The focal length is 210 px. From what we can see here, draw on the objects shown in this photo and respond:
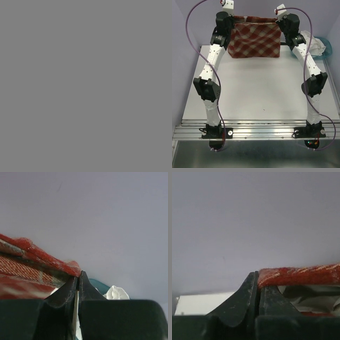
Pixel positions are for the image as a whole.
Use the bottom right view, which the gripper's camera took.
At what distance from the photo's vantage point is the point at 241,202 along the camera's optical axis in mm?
359

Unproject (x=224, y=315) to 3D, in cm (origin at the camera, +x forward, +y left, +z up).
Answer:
(7.7, 1.1, -2.2)

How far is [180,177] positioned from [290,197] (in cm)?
17.6

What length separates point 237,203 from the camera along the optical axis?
0.362 m

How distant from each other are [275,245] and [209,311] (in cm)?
27.5

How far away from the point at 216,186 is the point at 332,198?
0.194 m

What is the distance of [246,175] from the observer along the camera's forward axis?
317 millimetres

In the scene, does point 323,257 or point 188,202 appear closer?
point 188,202

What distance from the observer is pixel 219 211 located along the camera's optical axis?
14.81 inches

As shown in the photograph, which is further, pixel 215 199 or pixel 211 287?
pixel 211 287

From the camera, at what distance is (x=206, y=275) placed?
551 millimetres

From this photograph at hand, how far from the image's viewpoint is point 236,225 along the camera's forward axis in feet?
1.329

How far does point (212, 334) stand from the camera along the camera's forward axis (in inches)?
1.51

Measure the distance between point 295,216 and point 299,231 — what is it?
45 millimetres

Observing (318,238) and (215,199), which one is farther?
(318,238)

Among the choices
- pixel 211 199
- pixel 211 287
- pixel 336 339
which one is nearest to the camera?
pixel 336 339

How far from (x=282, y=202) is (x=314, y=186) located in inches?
2.34

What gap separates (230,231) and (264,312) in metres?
0.353

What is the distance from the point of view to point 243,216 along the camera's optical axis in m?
0.388

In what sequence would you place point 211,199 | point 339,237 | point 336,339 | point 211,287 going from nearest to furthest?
point 336,339, point 211,199, point 339,237, point 211,287

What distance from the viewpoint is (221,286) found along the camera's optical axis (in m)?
0.595

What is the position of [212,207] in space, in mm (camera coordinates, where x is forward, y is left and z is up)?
(369, 77, 85)

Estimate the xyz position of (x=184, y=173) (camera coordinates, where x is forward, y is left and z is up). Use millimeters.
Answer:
(316, 107, 123)
